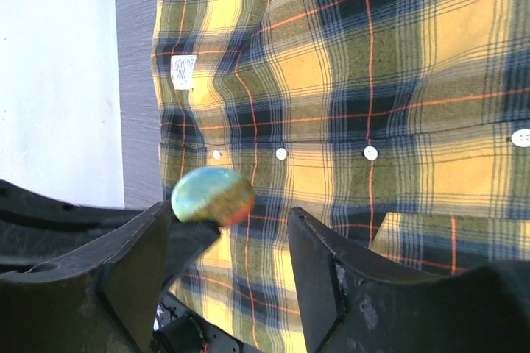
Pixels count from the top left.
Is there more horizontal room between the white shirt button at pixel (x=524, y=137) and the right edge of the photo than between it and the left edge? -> No
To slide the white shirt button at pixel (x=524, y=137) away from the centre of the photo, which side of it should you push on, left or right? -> Left
